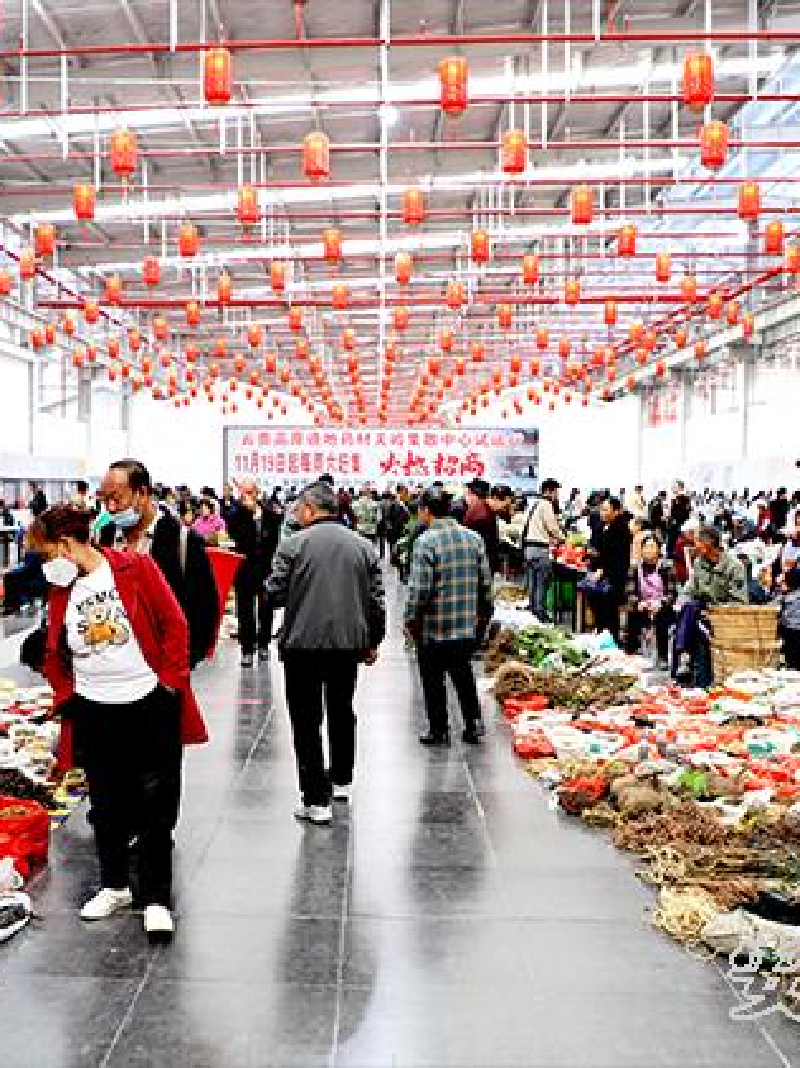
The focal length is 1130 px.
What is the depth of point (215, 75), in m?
8.078
